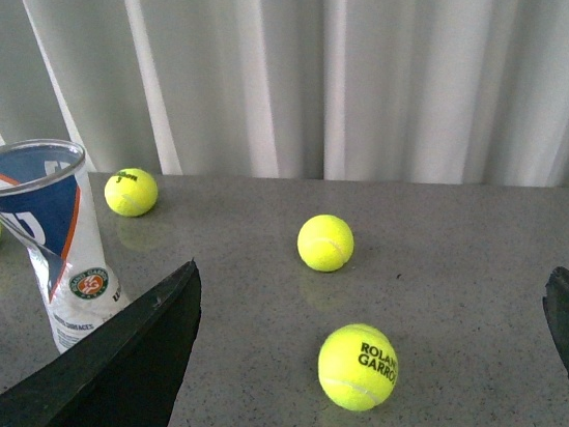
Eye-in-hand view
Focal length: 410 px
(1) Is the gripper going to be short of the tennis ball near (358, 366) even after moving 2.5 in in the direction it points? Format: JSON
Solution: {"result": true}
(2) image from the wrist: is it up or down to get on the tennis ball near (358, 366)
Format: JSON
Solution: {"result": "down"}
